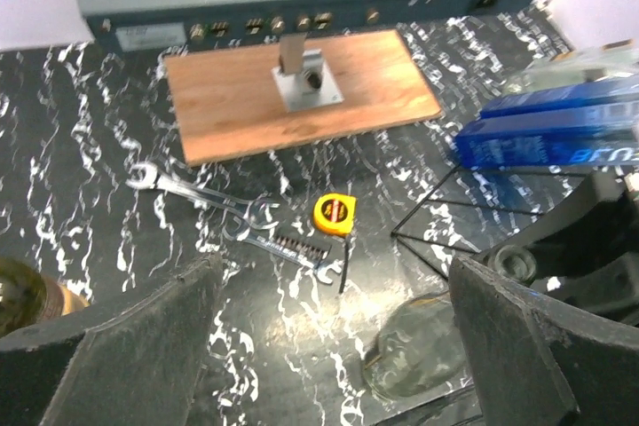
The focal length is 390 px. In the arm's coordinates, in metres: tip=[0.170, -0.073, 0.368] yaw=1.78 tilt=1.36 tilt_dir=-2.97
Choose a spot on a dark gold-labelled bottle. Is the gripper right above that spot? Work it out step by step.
Dark gold-labelled bottle: at (19, 297)
Where the gripper would land: (290, 367)
Error right in the picture ≈ -0.213 m
Error up in the picture ≈ 0.026 m
Picture right, in the arm's axes = (cos(yaw), sin(yaw)) = (cos(1.78), sin(1.78)) = (-0.208, 0.978)
Picture up, in the arm's axes = (-sin(yaw), cos(yaw)) = (-0.978, -0.208)
Move = error right × picture right + error up × picture up = -0.213 × (-0.208, 0.978) + 0.026 × (-0.978, -0.208) = (0.019, -0.214) m
Goal = tip + move = (0.170, -0.073) + (0.019, -0.214) = (0.189, -0.287) m
Distance to move = √(0.019² + (-0.214)²) = 0.215 m
Lined up (within 0.02 m)? 0.215 ≥ 0.02, so no
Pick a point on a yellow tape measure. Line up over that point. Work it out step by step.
Yellow tape measure: at (335, 204)
Where the gripper would land: (290, 367)
Error right in the picture ≈ 0.051 m
Error up in the picture ≈ 0.219 m
Picture right, in the arm's axes = (cos(yaw), sin(yaw)) = (cos(1.78), sin(1.78)) = (-0.208, 0.978)
Picture up, in the arm's axes = (-sin(yaw), cos(yaw)) = (-0.978, -0.208)
Move = error right × picture right + error up × picture up = 0.051 × (-0.208, 0.978) + 0.219 × (-0.978, -0.208) = (-0.225, 0.004) m
Goal = tip + move = (0.170, -0.073) + (-0.225, 0.004) = (-0.055, -0.069) m
Distance to move = √((-0.225)² + 0.004²) = 0.225 m
Lined up before the move (within 0.02 m)? 0.225 ≥ 0.02, so no
